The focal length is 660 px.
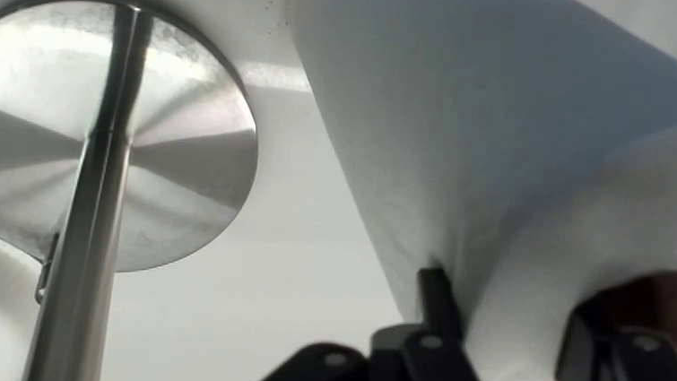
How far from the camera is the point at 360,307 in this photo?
503 mm

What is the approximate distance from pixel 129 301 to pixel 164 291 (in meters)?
0.024

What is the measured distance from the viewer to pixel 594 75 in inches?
5.53

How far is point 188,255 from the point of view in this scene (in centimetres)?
44.8

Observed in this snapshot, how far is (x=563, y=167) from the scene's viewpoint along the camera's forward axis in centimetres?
12.4

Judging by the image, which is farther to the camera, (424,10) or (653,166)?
(424,10)

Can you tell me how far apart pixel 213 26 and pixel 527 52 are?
0.254 meters

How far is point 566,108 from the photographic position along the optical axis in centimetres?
13.5

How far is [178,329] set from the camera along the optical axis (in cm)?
47.7

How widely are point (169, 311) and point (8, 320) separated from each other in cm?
10.2

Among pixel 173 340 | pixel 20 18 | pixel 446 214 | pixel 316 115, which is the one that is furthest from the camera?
pixel 173 340

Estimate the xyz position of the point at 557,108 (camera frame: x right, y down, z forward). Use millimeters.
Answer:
(46, -17, 136)

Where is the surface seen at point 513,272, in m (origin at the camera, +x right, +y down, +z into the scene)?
(0.035, 0.016, 0.130)

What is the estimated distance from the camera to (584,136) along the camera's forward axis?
12.6 cm

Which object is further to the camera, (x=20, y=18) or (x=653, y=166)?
(x=20, y=18)

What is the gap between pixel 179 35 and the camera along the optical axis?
0.365 meters

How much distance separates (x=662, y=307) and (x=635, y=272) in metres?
0.013
